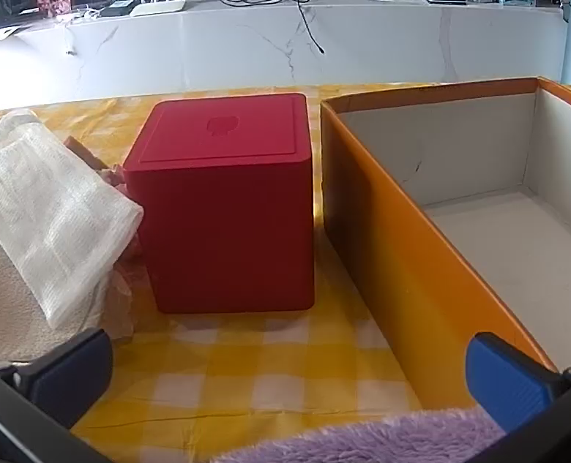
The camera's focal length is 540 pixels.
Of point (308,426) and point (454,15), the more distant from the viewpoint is point (454,15).
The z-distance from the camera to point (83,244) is 30.3cm.
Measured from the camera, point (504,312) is 18.9cm away.
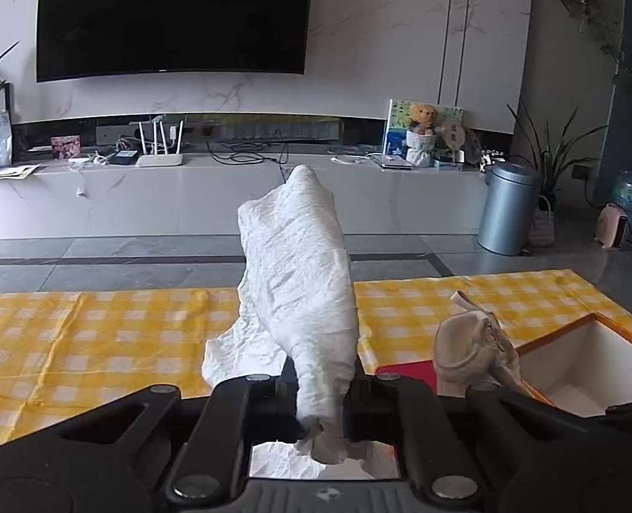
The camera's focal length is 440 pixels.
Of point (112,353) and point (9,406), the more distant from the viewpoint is point (112,353).
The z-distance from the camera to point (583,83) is 201.6cm.
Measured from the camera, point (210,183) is 167.8cm away.
